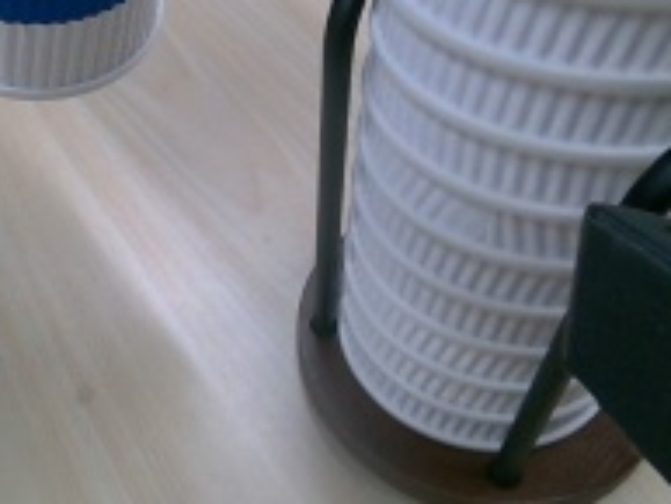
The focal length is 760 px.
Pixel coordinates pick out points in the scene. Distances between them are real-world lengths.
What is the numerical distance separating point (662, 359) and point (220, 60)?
286 millimetres

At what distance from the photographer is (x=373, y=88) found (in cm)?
16.5

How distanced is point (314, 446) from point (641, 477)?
0.089m

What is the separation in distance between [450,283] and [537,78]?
57mm

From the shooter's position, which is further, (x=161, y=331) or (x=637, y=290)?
(x=161, y=331)

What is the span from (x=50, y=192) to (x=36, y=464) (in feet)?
0.367

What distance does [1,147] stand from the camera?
0.975 ft

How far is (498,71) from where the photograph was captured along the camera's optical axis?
132 mm

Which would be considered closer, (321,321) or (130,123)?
(321,321)

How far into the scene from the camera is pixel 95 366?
0.774ft

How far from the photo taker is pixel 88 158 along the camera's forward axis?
296mm

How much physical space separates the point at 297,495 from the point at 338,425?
0.022 meters

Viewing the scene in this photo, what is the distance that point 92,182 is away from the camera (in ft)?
0.944

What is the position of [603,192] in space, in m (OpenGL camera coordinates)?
(0.047, 0.011, -0.144)

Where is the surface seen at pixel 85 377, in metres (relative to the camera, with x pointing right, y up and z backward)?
(-0.079, -0.040, -0.233)

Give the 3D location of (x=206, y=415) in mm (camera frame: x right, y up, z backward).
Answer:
(-39, -49, -229)

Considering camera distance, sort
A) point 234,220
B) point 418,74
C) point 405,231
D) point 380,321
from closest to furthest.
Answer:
point 418,74 → point 405,231 → point 380,321 → point 234,220

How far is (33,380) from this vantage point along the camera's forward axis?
0.758 ft

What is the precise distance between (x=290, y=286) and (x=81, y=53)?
12.2 centimetres

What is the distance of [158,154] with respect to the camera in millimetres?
299

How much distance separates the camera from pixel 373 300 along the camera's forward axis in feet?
0.653

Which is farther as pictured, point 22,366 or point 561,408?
point 22,366

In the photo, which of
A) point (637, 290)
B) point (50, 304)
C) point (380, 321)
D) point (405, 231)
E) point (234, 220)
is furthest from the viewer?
point (234, 220)
